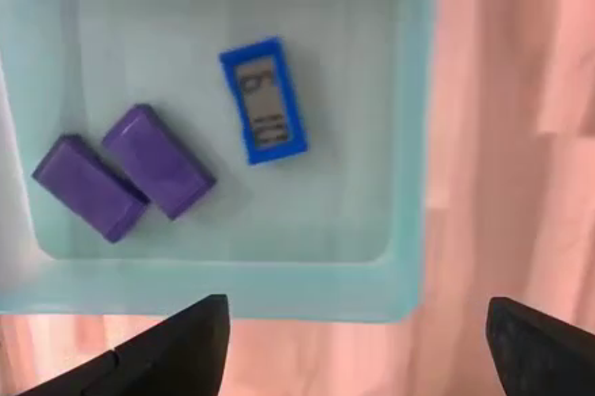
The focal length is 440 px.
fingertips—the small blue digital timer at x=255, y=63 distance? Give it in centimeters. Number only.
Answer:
18.0
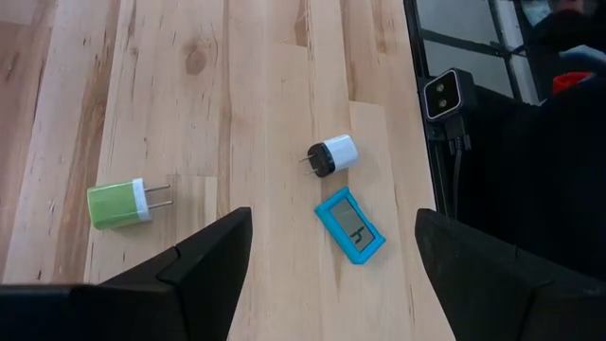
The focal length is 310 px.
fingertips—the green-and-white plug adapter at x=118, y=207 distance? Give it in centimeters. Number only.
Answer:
16.4
